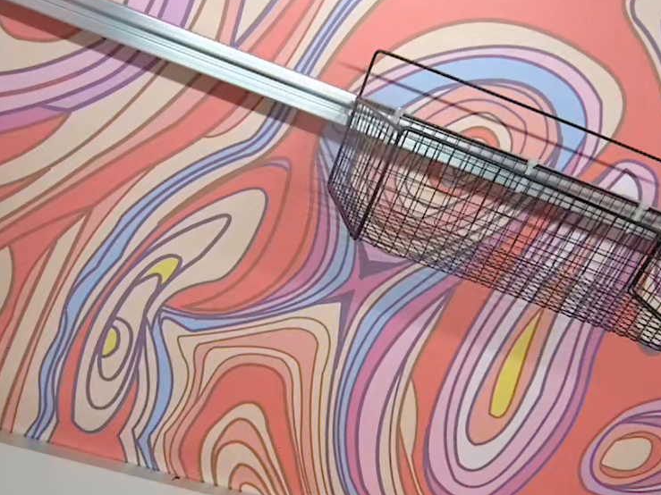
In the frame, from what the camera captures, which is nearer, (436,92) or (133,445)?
(436,92)

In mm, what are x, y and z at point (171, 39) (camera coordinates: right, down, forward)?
(-151, -180, 548)

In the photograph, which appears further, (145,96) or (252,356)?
(252,356)

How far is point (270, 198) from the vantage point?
65.2cm

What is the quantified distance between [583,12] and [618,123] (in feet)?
0.39

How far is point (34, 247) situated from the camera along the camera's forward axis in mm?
615

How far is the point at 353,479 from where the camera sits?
77.8 centimetres

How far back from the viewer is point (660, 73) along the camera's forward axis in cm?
68.7

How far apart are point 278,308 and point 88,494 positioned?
0.29 metres

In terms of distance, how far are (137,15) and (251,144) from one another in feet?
0.54

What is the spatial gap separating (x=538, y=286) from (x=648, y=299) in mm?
131

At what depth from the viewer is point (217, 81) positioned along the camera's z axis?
23.76 inches

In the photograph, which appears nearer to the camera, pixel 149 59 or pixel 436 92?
pixel 149 59

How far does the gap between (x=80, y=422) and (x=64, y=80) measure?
0.37 m

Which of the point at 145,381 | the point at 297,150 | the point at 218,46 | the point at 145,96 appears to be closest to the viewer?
the point at 218,46

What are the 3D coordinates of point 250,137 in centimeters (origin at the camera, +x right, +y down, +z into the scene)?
(-8.7, -10.8, 62.8)

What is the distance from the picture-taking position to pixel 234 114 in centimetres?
61.7

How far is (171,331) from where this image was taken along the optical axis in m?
0.67

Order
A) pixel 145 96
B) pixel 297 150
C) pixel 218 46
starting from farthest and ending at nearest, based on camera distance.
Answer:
pixel 297 150
pixel 145 96
pixel 218 46

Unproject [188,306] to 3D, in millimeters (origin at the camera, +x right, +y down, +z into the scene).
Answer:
(-166, 64, 670)

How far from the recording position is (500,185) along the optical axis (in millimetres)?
692

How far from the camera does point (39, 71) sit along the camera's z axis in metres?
0.56

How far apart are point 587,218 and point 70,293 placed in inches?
22.08
